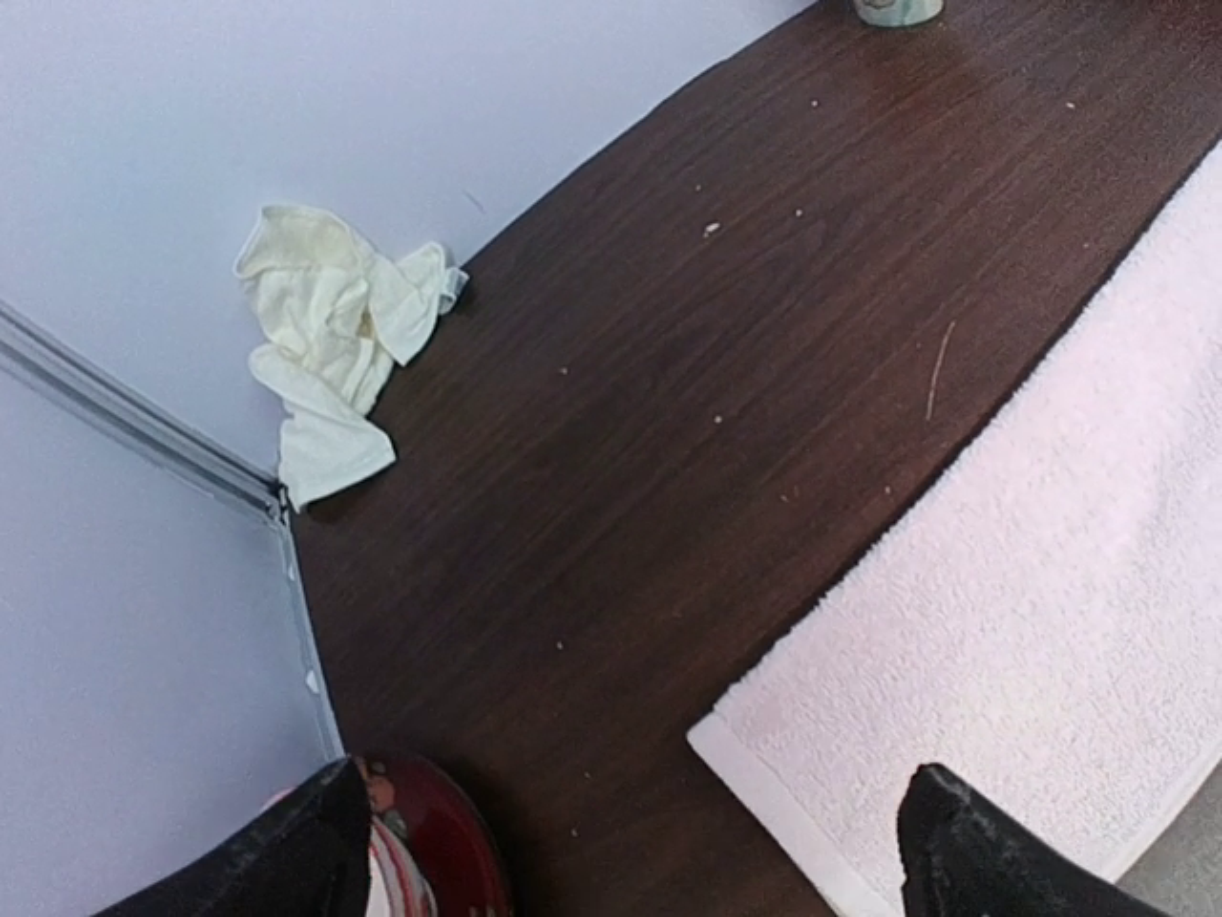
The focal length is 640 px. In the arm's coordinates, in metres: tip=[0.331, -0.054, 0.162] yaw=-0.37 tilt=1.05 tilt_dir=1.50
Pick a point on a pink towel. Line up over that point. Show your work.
Pink towel: at (1024, 639)
Where the gripper would land: (819, 816)
Offset right in the picture ≈ 0.084 m
Offset up in the picture ≈ 0.052 m
Picture right, in the arm's axes = (cos(yaw), sin(yaw)) = (cos(-0.37), sin(-0.37)) = (0.932, -0.362)
Picture up, in the arm's axes = (-sin(yaw), cos(yaw)) = (0.362, 0.932)
Move = offset right × picture right + offset up × picture up = 0.084 × (0.932, -0.362) + 0.052 × (0.362, 0.932) = (0.097, 0.018) m
Target = tip + move = (0.331, -0.054) + (0.097, 0.018) = (0.428, -0.036) m
Distance to move = √(0.097² + 0.018²) = 0.099 m
Lined up to begin with (within 0.02 m)? 0.099 ≥ 0.02, so no
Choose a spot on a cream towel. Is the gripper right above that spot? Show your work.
Cream towel: at (346, 314)
Where the gripper would land: (819, 816)
Offset right in the picture ≈ -0.272 m
Offset up in the picture ≈ 0.320 m
Picture right, in the arm's axes = (cos(yaw), sin(yaw)) = (cos(-0.37), sin(-0.37)) = (0.932, -0.362)
Picture up, in the arm's axes = (-sin(yaw), cos(yaw)) = (0.362, 0.932)
Move = offset right × picture right + offset up × picture up = -0.272 × (0.932, -0.362) + 0.320 × (0.362, 0.932) = (-0.138, 0.397) m
Target = tip + move = (0.331, -0.054) + (-0.138, 0.397) = (0.193, 0.343) m
Distance to move = √((-0.138)² + 0.397²) = 0.420 m
Lined up (within 0.02 m)? 0.420 ≥ 0.02, so no
